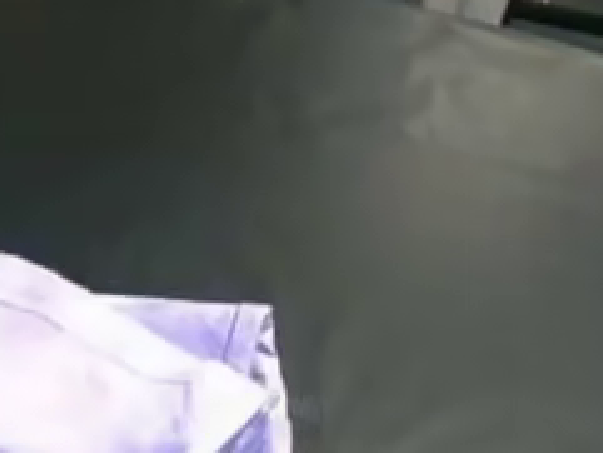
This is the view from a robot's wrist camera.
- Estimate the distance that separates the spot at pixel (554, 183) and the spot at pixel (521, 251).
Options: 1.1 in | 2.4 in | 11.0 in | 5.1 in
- 2.4 in
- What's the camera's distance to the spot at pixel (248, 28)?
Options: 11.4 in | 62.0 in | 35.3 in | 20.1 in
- 20.1 in
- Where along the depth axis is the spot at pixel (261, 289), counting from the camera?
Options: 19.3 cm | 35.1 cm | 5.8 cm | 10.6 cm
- 35.1 cm
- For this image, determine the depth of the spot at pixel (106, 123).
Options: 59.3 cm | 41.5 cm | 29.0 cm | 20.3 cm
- 41.5 cm
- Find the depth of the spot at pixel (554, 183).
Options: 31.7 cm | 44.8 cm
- 44.8 cm
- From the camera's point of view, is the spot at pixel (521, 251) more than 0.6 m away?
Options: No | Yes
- No
